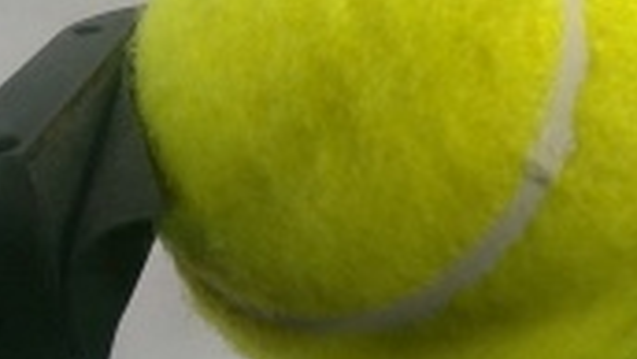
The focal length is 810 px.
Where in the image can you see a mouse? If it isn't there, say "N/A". N/A
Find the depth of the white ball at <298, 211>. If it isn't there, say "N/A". N/A
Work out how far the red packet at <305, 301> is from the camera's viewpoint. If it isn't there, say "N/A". N/A
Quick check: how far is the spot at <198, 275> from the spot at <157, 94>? 2.1 centimeters.
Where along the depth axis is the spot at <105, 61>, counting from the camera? 9.7 centimeters.
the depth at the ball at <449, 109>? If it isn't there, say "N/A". 7.5 centimeters.
